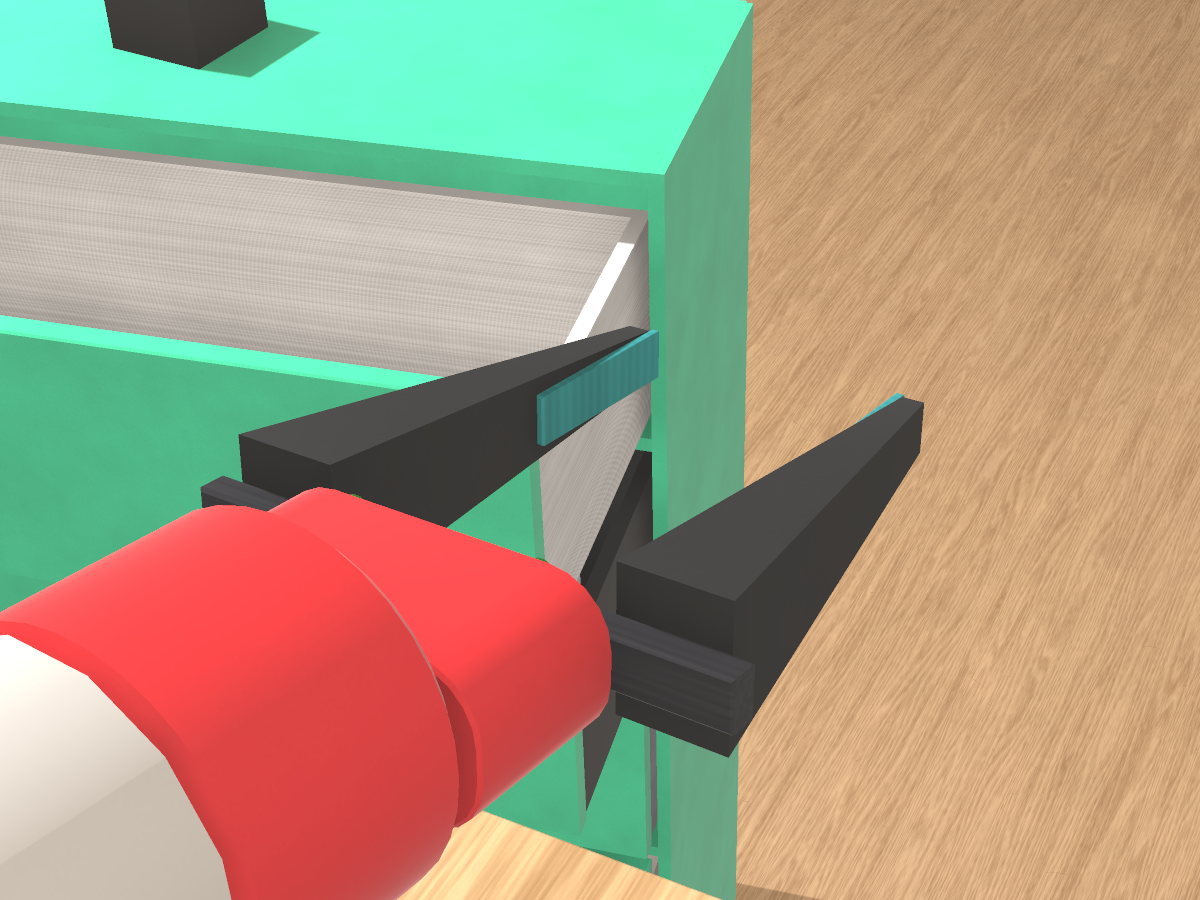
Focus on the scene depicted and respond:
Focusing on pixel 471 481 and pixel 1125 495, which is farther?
pixel 1125 495

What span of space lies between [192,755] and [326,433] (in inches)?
4.01

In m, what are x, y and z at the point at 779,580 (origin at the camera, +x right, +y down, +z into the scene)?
(0.026, 0.019, 0.279)

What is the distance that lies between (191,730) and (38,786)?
0.02 m

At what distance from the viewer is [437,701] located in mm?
242

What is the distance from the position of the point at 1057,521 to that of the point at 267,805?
5.562 ft

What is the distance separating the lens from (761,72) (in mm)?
2632

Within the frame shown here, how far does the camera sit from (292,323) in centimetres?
100.8

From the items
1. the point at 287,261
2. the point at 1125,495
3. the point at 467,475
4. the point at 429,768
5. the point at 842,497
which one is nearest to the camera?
the point at 429,768

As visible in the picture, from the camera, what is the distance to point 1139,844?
152.6cm

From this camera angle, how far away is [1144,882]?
4.907 ft

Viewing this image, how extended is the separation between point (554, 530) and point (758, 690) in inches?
21.58

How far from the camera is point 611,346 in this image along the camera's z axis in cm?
35.8

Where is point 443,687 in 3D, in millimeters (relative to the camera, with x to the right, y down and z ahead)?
(-20, 30, 247)

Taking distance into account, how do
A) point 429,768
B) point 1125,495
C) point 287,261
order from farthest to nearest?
point 1125,495 > point 287,261 > point 429,768

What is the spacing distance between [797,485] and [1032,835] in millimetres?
1308

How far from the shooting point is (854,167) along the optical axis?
7.918 feet

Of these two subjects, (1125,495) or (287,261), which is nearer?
(287,261)

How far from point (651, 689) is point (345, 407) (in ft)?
0.27

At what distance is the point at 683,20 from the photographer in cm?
100.2

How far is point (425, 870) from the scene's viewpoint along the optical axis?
0.828ft

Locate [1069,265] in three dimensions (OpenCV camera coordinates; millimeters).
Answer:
(533, -209, 2215)

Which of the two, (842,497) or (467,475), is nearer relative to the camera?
(842,497)
